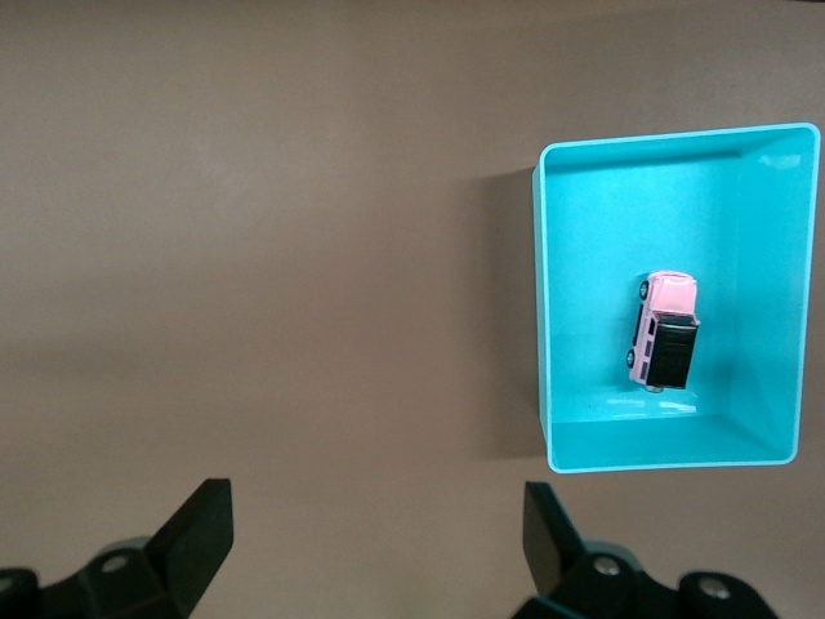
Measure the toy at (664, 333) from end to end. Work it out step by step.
Real size ≈ 13.2 cm
Edge pixels: (653, 391), (676, 271)
Size in the image = √((676 − 653)² + (391 − 271)²) = 122 px
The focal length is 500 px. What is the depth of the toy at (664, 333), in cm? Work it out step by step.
Depth = focal length × real size / size in the image = 500 × 13.2 / 122 = 54.1 cm
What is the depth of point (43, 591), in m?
0.105
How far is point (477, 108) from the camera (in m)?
0.525
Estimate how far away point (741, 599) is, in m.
0.092
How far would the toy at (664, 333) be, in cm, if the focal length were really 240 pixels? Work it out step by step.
Depth = focal length × real size / size in the image = 240 × 13.2 / 122 = 26.0 cm
